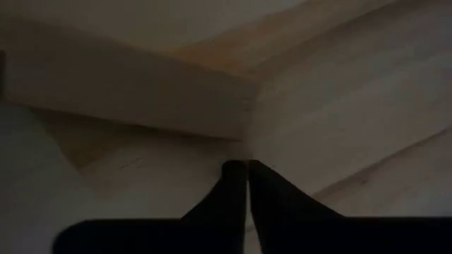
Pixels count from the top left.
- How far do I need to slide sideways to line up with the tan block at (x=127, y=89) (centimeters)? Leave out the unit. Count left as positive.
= 4
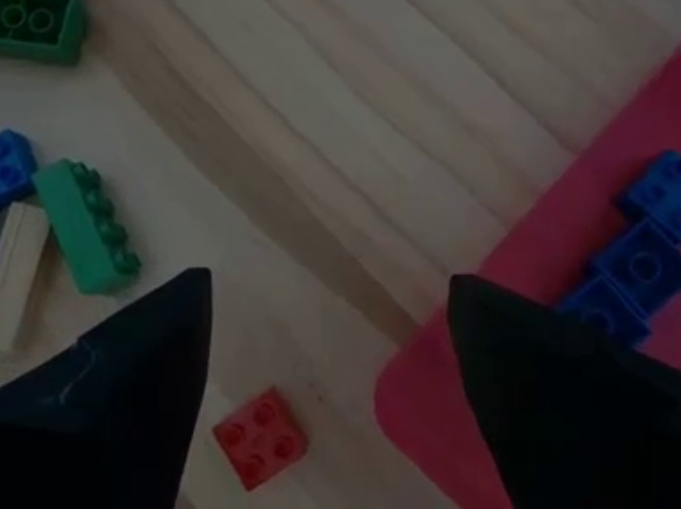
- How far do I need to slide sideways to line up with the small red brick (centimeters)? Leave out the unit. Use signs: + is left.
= 2
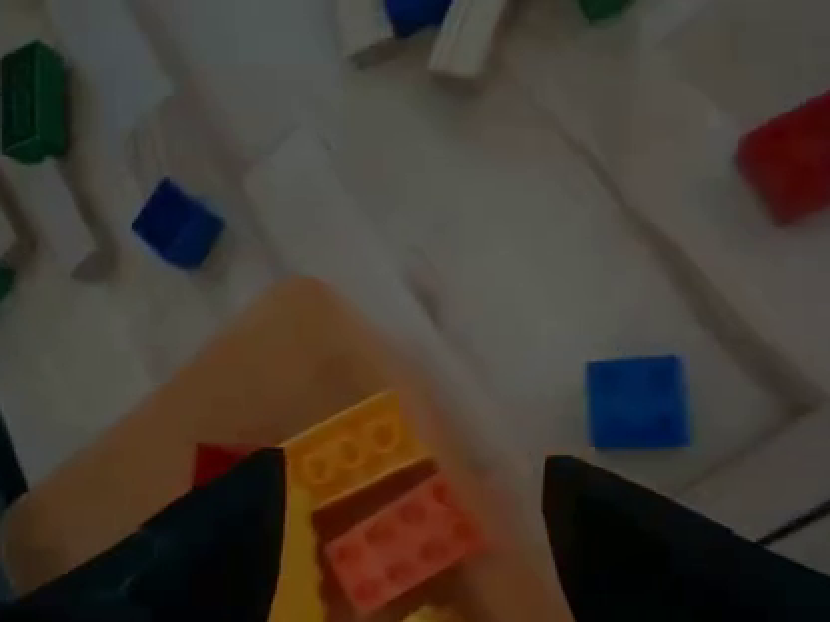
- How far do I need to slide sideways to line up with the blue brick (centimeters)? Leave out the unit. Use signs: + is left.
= -9
